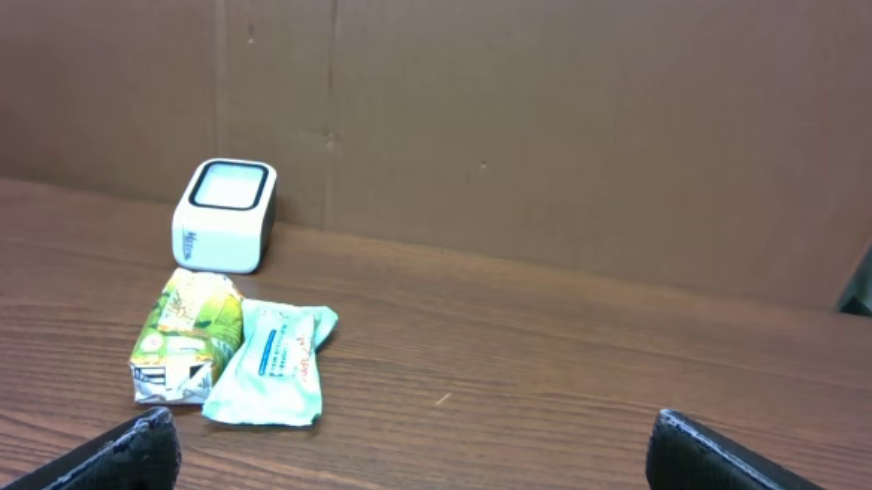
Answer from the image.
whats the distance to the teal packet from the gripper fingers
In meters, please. 0.259 metres, roughly.
